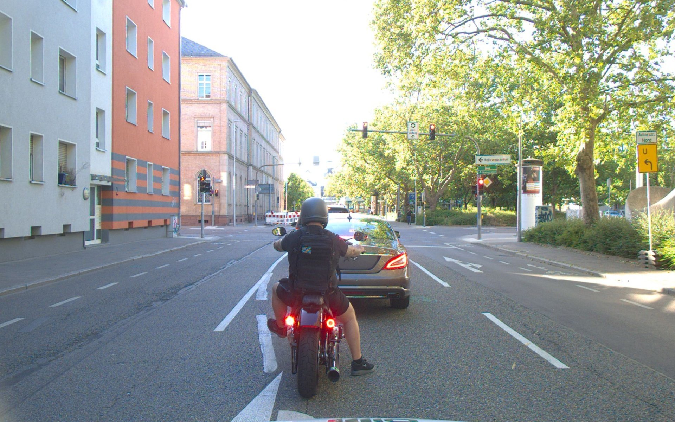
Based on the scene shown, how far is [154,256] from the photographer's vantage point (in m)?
19.4

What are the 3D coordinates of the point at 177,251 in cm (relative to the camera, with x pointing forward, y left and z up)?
(2156, 630, -158)

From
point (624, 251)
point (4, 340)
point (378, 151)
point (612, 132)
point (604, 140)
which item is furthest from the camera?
point (378, 151)

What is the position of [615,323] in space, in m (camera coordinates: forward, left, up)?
(8.00, -3.84, -1.55)

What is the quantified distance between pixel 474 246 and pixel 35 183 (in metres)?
17.4

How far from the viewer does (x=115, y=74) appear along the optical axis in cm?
2194

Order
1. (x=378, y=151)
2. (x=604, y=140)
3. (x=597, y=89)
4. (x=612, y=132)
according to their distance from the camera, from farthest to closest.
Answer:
(x=378, y=151) → (x=604, y=140) → (x=612, y=132) → (x=597, y=89)

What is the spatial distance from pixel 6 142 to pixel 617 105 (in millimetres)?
20001

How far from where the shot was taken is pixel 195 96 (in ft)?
158

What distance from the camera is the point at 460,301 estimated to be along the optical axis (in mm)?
9496

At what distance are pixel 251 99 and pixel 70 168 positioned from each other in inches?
1694

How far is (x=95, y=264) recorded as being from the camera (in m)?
15.3

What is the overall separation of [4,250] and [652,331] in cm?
1488

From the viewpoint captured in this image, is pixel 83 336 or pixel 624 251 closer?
pixel 83 336

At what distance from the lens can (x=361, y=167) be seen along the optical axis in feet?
251

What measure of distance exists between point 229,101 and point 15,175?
3624cm

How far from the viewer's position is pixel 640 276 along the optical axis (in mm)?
13247

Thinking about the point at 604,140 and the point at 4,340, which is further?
the point at 604,140

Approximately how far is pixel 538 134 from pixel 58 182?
44830 millimetres

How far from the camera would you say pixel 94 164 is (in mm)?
20181

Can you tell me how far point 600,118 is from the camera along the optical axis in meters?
21.3

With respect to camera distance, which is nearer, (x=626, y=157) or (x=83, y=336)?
(x=83, y=336)

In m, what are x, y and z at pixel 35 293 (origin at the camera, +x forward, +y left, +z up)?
(10.72, 5.81, -1.55)
